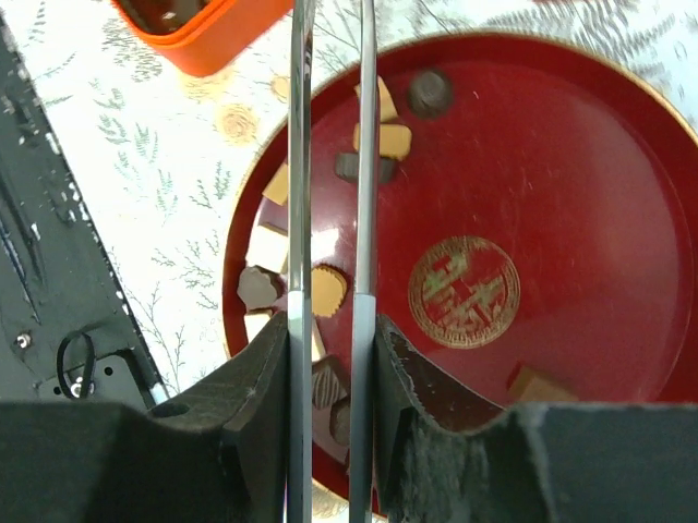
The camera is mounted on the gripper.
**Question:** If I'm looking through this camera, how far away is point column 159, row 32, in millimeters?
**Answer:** 259 millimeters.

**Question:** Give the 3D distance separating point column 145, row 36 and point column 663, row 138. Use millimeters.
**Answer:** 291 millimeters.

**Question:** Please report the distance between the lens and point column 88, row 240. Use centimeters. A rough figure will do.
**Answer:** 31 centimeters.

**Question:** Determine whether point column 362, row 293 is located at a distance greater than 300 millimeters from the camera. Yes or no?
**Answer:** No.

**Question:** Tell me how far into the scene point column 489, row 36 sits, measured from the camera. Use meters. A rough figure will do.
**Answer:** 0.26 meters.

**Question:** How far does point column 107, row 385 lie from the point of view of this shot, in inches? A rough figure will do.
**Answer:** 12 inches.

